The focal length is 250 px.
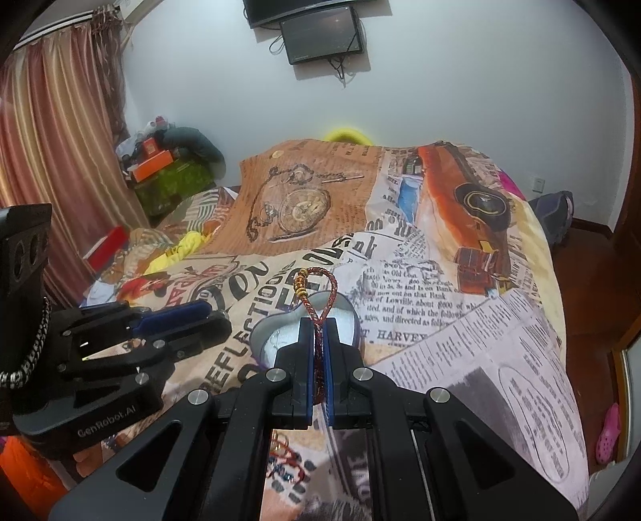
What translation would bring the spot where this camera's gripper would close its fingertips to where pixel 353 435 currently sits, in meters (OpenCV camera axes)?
(0.030, 0.091, 0.023)

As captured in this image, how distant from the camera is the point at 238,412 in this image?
0.06 m

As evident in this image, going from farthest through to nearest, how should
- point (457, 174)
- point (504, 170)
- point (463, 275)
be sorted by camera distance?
point (504, 170), point (457, 174), point (463, 275)

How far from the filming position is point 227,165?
161.7cm

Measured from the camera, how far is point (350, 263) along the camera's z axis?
11.96 inches

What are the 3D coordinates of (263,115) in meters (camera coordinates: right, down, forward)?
(-0.295, -0.911, 1.292)

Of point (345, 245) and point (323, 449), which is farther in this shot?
point (345, 245)

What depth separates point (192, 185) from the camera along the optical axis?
1.50 m

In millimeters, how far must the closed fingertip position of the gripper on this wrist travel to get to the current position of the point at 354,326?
83

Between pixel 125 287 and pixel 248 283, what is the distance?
0.890 feet

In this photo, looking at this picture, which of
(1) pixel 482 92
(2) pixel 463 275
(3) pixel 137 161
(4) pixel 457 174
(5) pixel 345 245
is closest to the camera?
(2) pixel 463 275

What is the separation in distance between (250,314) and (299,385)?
0.675 feet

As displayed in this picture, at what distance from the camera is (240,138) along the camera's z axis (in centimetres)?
143.7

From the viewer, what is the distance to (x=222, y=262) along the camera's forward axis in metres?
0.50

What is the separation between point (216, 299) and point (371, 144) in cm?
124.9

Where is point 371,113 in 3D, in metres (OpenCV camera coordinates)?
(0.315, -0.812, 1.117)

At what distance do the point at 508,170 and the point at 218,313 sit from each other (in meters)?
1.57

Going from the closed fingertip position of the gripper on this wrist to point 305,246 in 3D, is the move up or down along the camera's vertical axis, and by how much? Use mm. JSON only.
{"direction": "up", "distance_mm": 72}

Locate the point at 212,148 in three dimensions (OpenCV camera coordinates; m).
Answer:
(-0.676, -0.789, 1.451)

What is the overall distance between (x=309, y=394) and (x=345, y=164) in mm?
624

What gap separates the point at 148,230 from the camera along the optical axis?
0.92 m

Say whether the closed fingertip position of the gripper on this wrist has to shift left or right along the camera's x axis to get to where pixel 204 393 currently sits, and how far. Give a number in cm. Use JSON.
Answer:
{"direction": "left", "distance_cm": 3.5}

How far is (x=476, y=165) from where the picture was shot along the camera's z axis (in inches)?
19.63

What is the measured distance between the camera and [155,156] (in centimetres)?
119.1

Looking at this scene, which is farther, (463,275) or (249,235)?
(249,235)

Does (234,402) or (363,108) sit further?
(363,108)

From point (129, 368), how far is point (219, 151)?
1760mm
